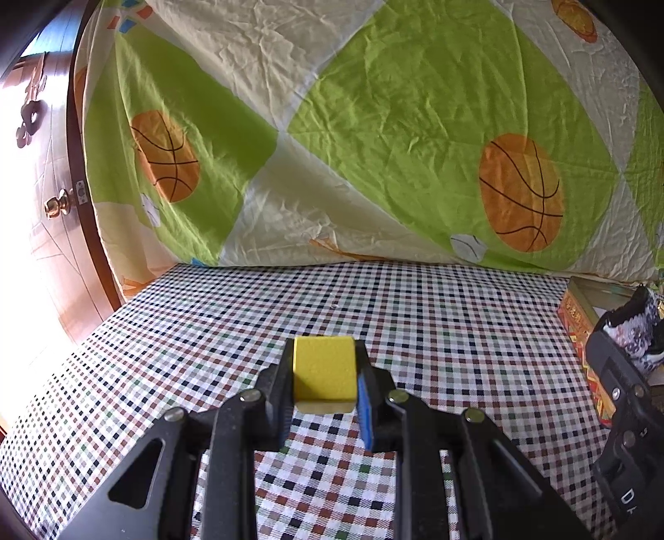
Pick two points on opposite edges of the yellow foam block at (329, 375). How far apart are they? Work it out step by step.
Physical span ~ 2.4 cm
Edge pixels: (293, 375), (357, 375)
Apparent span = 357 - 293 = 64 px
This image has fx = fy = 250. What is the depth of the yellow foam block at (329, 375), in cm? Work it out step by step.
Distance = focal length * physical span / apparent span = 250 * 2.4 / 64 = 9.4 cm
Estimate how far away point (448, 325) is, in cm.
24.5
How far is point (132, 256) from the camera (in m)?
0.416
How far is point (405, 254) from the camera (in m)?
0.352
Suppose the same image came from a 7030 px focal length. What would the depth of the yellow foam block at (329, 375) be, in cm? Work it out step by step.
Distance = focal length * physical span / apparent span = 7030 * 2.4 / 64 = 263.6 cm
